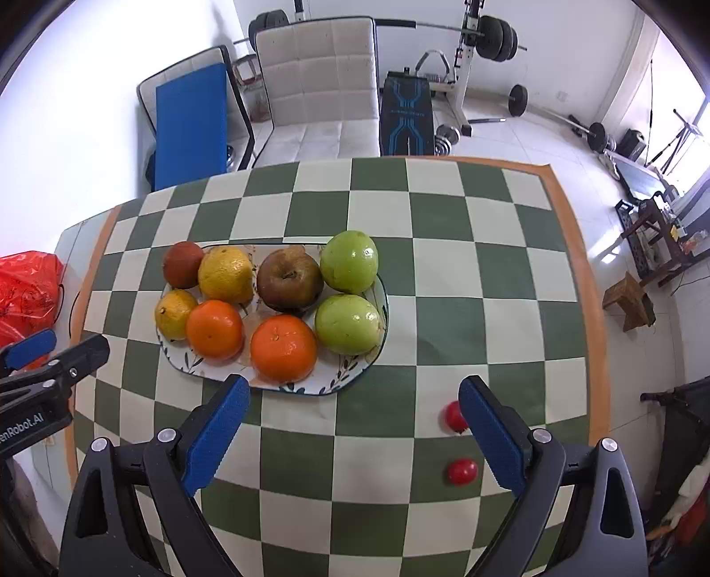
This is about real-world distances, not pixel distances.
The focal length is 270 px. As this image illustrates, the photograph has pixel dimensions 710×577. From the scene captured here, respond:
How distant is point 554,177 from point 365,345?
44.1 centimetres

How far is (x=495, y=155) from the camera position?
1316 mm

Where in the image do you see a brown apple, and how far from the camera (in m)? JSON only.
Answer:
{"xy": [289, 280], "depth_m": 0.241}

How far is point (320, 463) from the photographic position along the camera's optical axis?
24.1cm

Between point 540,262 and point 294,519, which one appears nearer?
point 294,519

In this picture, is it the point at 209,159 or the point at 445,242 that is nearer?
the point at 445,242

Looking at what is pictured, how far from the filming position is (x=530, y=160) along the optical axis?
130.6cm

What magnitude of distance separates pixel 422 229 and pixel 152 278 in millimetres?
387

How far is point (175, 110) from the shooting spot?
618 mm

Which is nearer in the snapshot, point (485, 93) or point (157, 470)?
point (157, 470)

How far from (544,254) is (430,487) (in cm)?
32.0

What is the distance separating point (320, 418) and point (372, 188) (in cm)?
29.0

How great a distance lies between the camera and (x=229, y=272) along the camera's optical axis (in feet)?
0.829

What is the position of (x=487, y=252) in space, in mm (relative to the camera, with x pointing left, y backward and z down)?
(-168, -306, -61)

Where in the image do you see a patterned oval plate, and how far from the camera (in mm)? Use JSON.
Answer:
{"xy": [292, 386], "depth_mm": 245}

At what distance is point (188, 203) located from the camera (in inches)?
14.53

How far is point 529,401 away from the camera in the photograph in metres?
0.244

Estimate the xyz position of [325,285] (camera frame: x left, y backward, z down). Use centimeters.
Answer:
(2.7, -27.0, -1.6)

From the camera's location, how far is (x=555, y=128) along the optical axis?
4.806 ft
